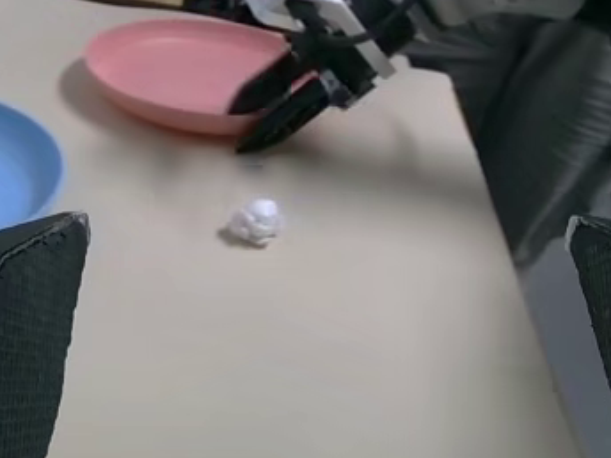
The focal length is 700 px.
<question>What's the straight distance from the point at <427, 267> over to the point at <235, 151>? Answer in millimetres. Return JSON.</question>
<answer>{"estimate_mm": 148}</answer>
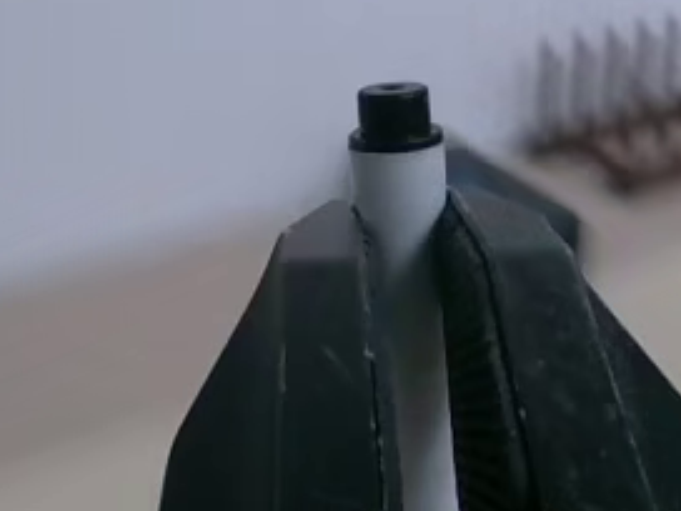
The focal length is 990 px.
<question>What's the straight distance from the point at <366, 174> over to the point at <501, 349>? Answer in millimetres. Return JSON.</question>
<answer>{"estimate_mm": 30}</answer>
